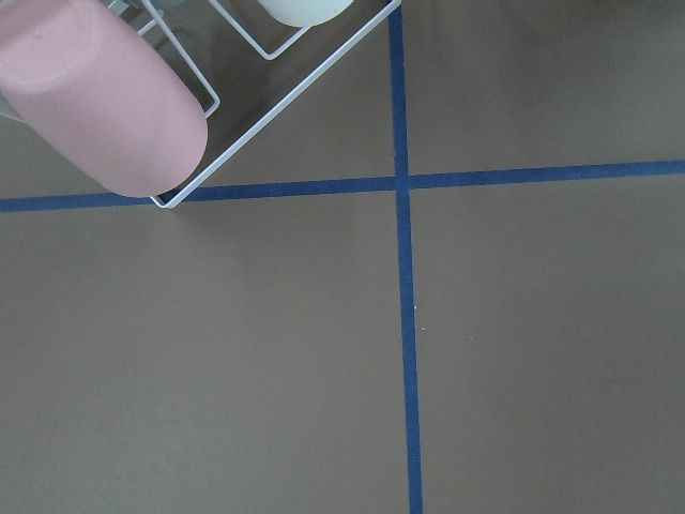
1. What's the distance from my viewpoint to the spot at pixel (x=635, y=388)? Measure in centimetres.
About 36.0 centimetres from the camera.
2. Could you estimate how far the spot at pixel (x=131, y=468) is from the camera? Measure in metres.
It's roughly 0.375 metres from the lens.
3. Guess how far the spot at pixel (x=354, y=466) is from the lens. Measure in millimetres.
Roughly 370 millimetres from the viewpoint.
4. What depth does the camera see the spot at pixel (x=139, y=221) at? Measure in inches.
14.3 inches.
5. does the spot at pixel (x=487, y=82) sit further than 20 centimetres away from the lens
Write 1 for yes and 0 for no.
1
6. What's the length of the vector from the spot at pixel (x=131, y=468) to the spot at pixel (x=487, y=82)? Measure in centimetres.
Approximately 38.6 centimetres.
